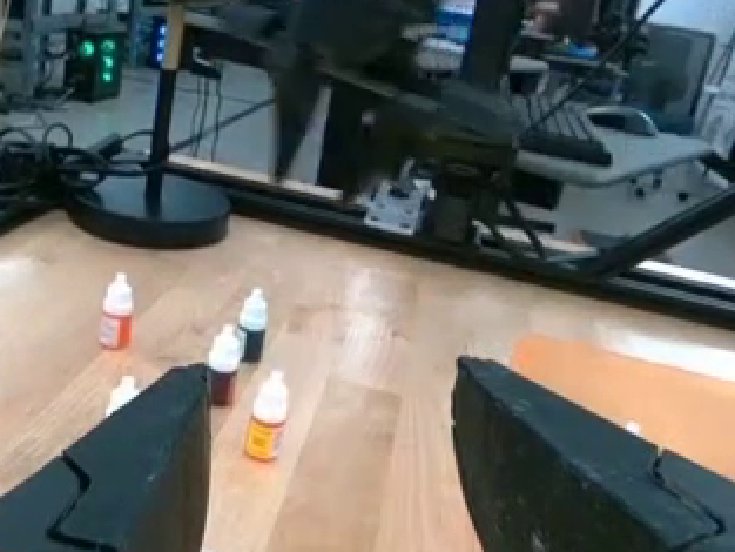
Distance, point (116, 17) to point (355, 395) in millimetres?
around 4748 millimeters
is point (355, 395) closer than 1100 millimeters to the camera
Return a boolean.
true
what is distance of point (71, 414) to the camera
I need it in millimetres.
around 402 millimeters
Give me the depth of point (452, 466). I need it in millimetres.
around 443 millimeters
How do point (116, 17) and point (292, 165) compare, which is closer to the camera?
point (292, 165)
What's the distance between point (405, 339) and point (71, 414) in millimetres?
around 264 millimeters
